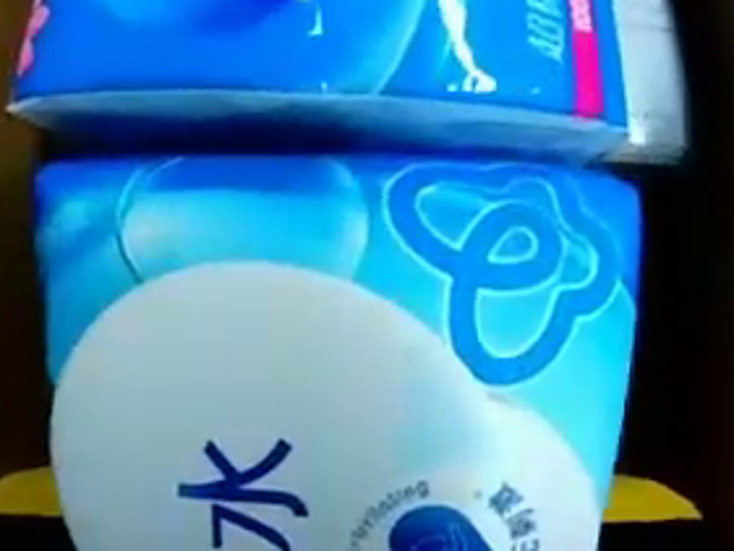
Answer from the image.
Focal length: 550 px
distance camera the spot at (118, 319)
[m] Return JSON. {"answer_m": 0.062}
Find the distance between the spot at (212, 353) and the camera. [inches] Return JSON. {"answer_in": 2.5}
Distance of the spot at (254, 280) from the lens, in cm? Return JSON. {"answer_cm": 6.4}
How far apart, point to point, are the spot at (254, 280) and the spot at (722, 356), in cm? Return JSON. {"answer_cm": 10.9}
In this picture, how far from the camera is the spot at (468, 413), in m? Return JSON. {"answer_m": 0.067}
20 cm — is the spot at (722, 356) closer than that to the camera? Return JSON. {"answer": true}
